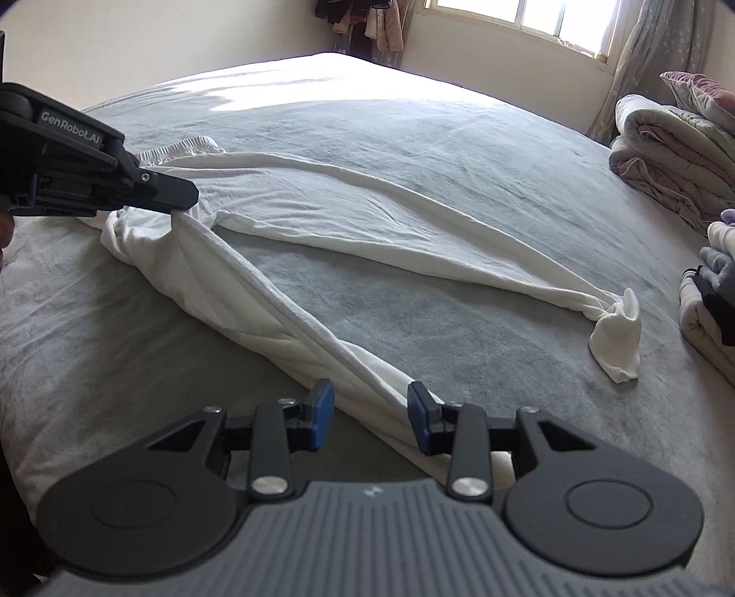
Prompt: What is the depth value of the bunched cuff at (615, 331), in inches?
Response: 9.7 in

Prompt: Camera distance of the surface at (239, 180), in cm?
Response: 35.9 cm

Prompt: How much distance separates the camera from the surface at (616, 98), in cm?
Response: 144.4 cm

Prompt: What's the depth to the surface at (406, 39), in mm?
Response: 2046 mm

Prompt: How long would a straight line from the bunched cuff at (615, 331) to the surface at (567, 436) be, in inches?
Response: 9.6 in

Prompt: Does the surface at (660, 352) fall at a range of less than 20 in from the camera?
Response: yes

